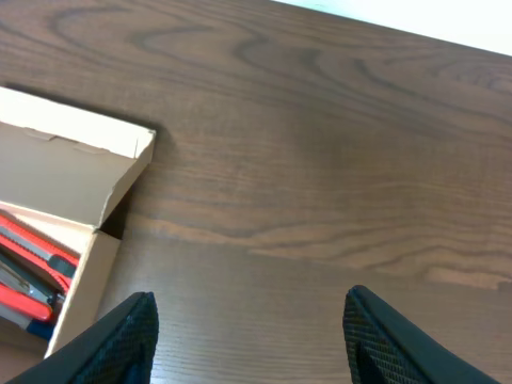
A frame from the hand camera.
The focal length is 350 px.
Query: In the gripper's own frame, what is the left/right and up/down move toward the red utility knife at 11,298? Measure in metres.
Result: 0.243 meters left and 0.173 meters down
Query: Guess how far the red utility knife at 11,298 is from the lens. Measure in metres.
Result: around 0.349 meters
